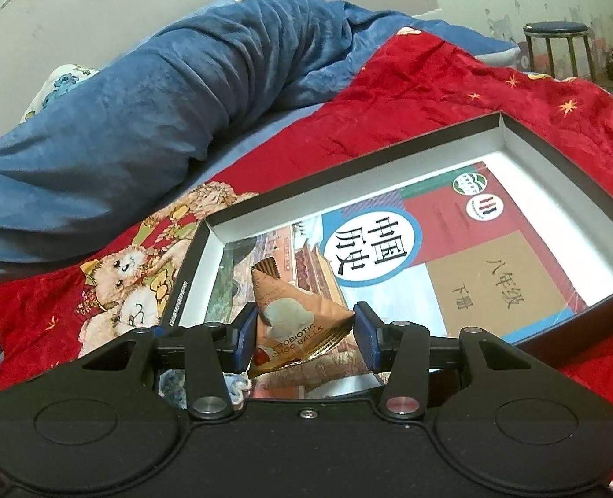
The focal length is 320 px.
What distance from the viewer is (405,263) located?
23.4cm

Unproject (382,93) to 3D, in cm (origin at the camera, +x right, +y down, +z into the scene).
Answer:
(13.7, -27.9, 53.5)

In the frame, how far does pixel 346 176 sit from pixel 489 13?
143.3 cm

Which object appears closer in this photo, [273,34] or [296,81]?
[273,34]

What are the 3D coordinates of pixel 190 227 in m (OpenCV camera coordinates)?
(-0.160, -0.028, 0.435)

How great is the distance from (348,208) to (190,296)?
169 millimetres

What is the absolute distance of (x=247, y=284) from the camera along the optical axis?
0.951ft

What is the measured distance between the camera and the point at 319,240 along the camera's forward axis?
293mm

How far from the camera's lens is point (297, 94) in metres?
0.701

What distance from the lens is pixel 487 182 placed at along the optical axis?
252 mm

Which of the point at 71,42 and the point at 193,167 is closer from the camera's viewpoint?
the point at 193,167

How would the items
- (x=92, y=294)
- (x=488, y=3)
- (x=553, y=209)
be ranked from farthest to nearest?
(x=488, y=3) → (x=92, y=294) → (x=553, y=209)

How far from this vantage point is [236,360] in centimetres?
9.6

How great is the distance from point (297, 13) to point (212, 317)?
2.228 ft

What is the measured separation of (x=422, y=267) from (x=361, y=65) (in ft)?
1.841

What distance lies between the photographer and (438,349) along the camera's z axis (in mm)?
86

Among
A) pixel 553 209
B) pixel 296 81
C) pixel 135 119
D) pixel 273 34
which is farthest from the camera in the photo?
pixel 296 81

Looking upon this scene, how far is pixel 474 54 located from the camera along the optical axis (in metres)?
0.488

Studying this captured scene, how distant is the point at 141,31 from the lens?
2.817 feet

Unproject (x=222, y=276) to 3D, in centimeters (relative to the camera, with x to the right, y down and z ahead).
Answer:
(-8.1, 2.7, 31.3)

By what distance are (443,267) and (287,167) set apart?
30.4 cm

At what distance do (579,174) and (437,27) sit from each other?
582 mm

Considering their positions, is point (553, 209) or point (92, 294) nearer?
point (553, 209)
